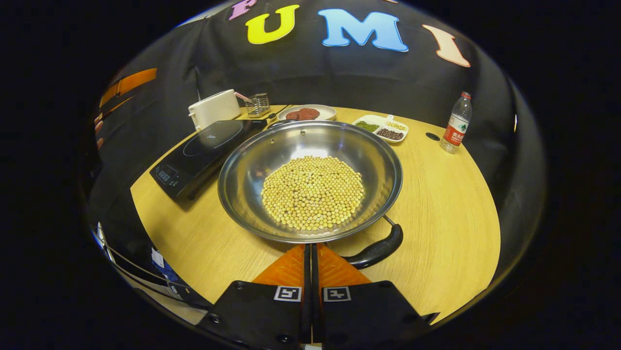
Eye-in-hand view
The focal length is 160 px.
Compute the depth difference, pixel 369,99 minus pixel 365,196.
0.332 m

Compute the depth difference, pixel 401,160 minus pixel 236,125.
-0.089 m

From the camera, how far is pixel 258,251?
0.191 m

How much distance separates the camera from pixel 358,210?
0.214 m

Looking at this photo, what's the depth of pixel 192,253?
0.177 m

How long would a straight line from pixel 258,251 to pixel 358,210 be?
0.160 m

